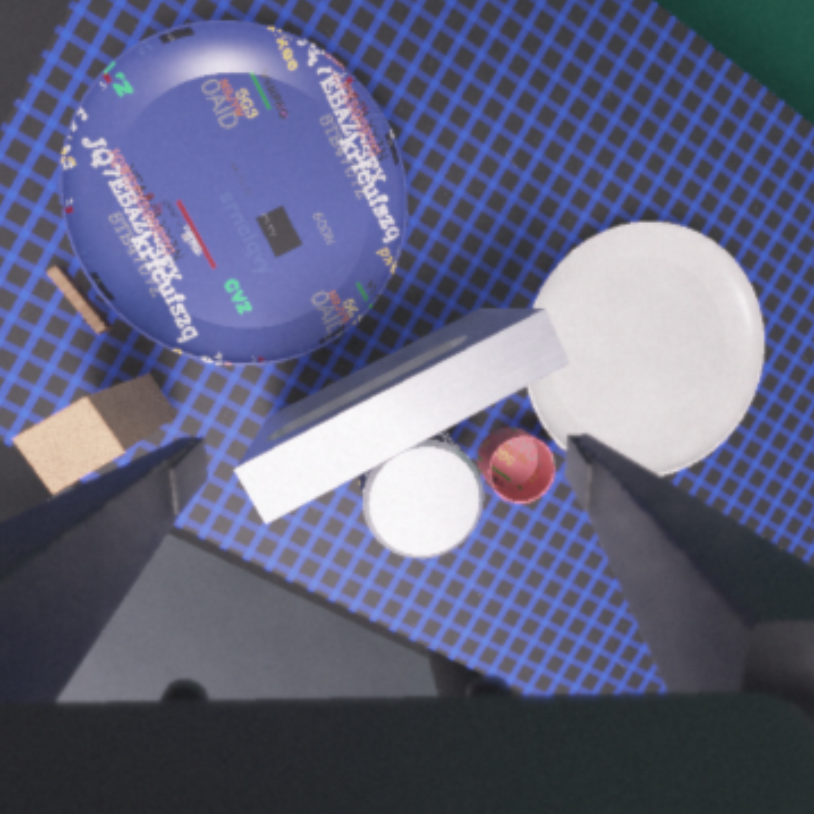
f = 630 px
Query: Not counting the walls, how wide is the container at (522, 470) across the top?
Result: ~4.7 cm.
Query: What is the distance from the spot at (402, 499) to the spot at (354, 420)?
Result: ~7.6 cm.
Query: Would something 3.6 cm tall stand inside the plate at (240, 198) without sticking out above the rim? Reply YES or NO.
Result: NO.
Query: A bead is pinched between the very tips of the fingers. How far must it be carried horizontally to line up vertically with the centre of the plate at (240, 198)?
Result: ~13.4 cm.
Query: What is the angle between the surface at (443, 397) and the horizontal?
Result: ~0 degrees.
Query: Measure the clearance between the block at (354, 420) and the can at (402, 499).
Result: ~0.8 cm.
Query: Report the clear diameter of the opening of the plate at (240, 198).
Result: ~22.3 cm.
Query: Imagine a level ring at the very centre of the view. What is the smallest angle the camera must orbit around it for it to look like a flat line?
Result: ~79 degrees.
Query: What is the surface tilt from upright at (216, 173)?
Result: ~90 degrees.
